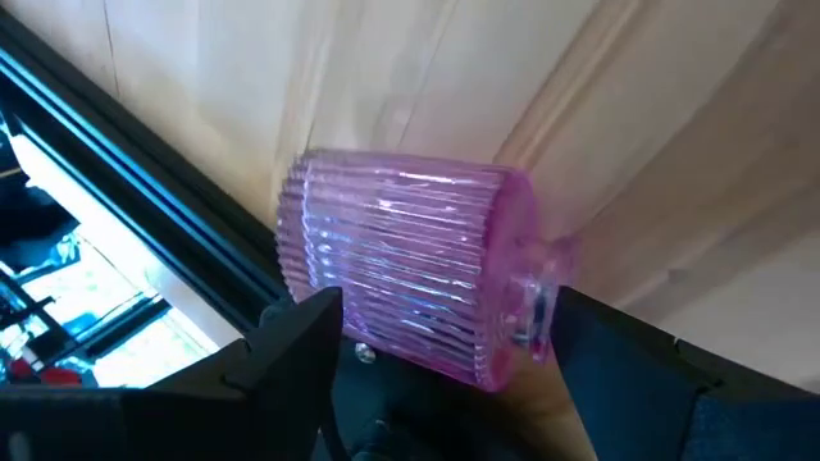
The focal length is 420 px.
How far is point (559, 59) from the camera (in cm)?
10.2
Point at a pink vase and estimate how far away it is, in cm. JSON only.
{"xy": [408, 229], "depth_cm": 10.7}
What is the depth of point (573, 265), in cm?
12.8
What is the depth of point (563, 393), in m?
0.158
